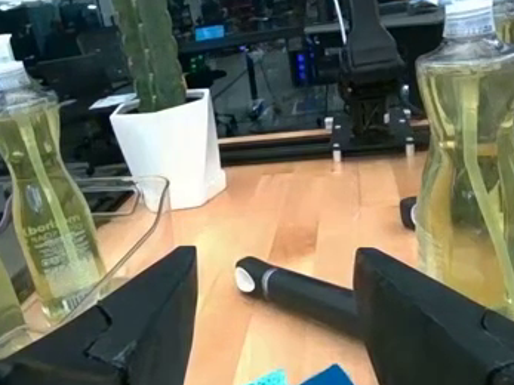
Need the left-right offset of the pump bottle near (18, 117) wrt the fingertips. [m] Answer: left 0.162 m
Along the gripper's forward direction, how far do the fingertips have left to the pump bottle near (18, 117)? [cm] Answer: approx. 23.1 cm
